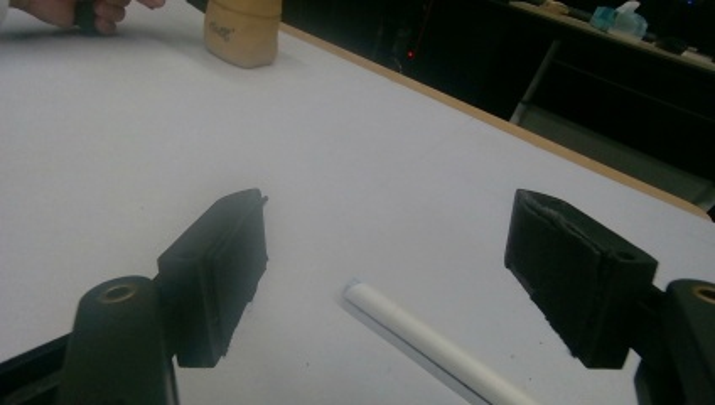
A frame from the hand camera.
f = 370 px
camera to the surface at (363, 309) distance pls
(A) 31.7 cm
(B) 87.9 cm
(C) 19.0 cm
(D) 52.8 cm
(C) 19.0 cm
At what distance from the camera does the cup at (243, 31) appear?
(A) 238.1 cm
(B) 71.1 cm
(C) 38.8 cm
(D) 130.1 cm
(C) 38.8 cm
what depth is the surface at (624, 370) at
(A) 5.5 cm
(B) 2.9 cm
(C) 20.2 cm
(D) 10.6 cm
(C) 20.2 cm
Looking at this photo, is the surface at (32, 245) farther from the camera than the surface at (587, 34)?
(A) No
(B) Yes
(A) No
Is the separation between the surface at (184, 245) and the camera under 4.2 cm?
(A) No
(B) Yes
(A) No
